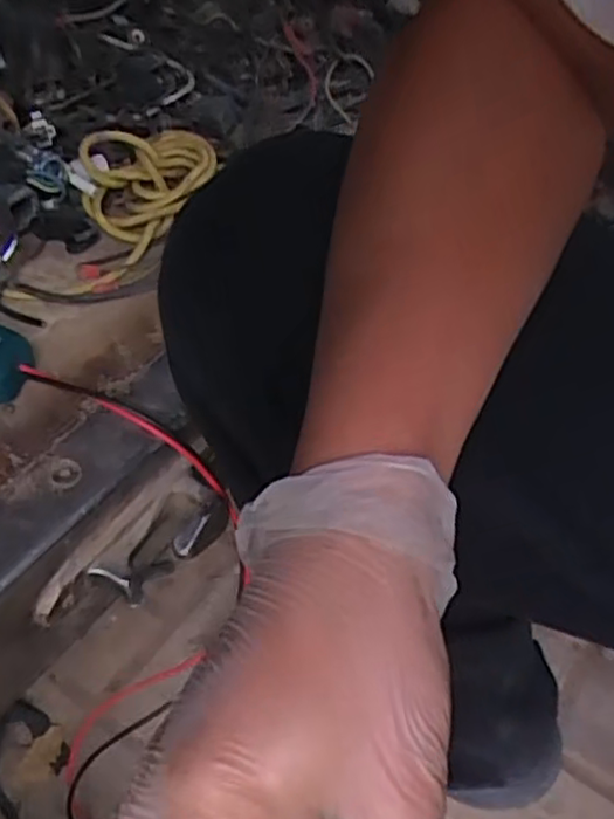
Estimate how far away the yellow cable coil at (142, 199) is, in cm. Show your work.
Opposite edges: (80, 160), (218, 160)
Actual span ≈ 10.3 cm
Span in the image = 218 − 80 = 138 px
Focal length ≈ 800 px
Distance from the camera = focal length × actual span / span in the image = 800 × 10.3 / 138 = 59.7 cm
